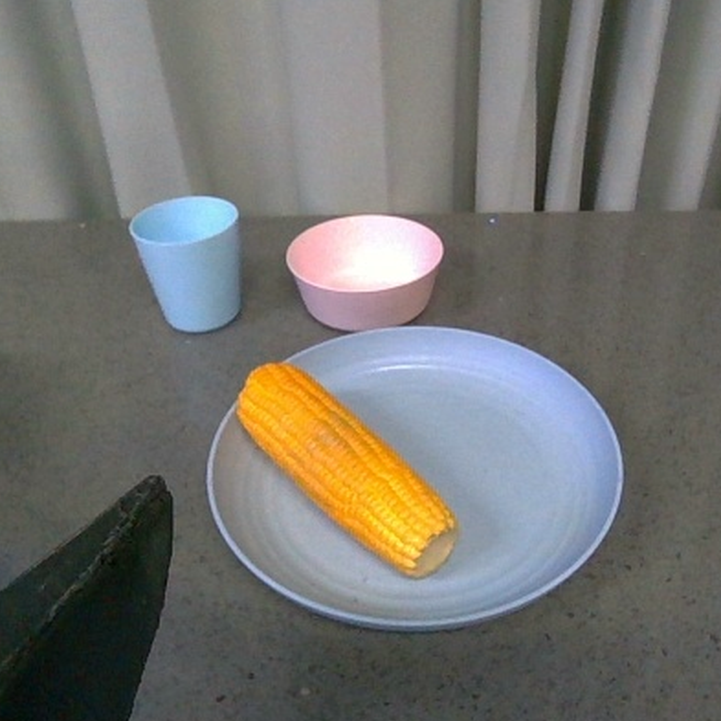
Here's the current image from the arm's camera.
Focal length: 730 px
Am I, at my fingertips, closer than 20 cm to the plate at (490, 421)? Return JSON.
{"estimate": false}
Does the end effector have to travel left to line up with the corn? Return JSON.
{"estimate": true}
What's the forward offset of the corn from the fingertips along the tool axis? (Unit: cm) Return JSON.
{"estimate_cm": 21.0}
